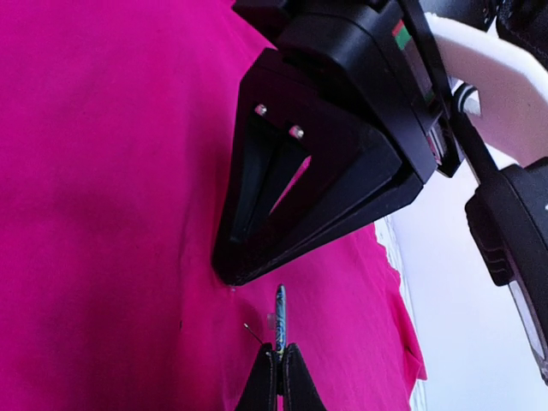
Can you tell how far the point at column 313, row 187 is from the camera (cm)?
7.9
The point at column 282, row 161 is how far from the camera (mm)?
119
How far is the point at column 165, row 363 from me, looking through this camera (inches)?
3.3
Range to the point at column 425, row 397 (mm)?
420
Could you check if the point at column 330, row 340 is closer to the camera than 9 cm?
No.
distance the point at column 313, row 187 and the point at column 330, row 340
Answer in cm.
13.7
